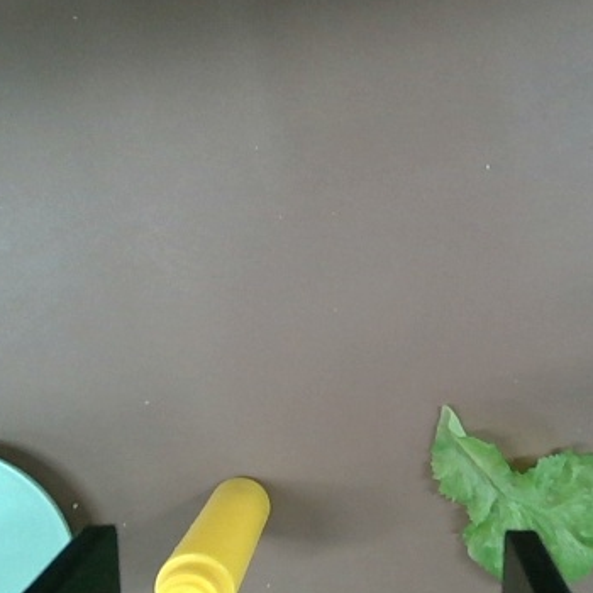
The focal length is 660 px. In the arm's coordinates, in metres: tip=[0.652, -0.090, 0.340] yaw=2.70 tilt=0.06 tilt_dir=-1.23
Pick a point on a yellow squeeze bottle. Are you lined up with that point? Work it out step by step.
Yellow squeeze bottle: pixel (216, 559)
Where the gripper would land: (360, 351)
Offset right in the picture ≈ -0.084 m
Offset up in the picture ≈ -0.107 m
Picture right, in the arm's axes = (cos(yaw), sin(yaw)) = (cos(2.70), sin(2.70)) = (-0.904, 0.427)
Picture up, in the arm's axes = (-sin(yaw), cos(yaw)) = (-0.427, -0.904)
Move = offset right × picture right + offset up × picture up = -0.084 × (-0.904, 0.427) + (-0.107) × (-0.427, -0.904) = (0.122, 0.061) m
Goal = tip + move = (0.652, -0.090) + (0.122, 0.061) = (0.774, -0.029) m
Distance to move = √(0.122² + 0.061²) = 0.136 m
Lined up (within 0.02 m)? 0.136 ≥ 0.02, so no
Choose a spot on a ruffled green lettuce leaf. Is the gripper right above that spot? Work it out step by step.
Ruffled green lettuce leaf: pixel (534, 507)
Where the gripper would land: (360, 351)
Offset right in the picture ≈ 0.134 m
Offset up in the picture ≈ -0.124 m
Picture right, in the arm's axes = (cos(yaw), sin(yaw)) = (cos(2.70), sin(2.70)) = (-0.904, 0.427)
Picture up, in the arm's axes = (-sin(yaw), cos(yaw)) = (-0.427, -0.904)
Move = offset right × picture right + offset up × picture up = 0.134 × (-0.904, 0.427) + (-0.124) × (-0.427, -0.904) = (-0.068, 0.169) m
Goal = tip + move = (0.652, -0.090) + (-0.068, 0.169) = (0.584, 0.079) m
Distance to move = √((-0.068)² + 0.169²) = 0.182 m
Lined up (within 0.02 m)? 0.182 ≥ 0.02, so no
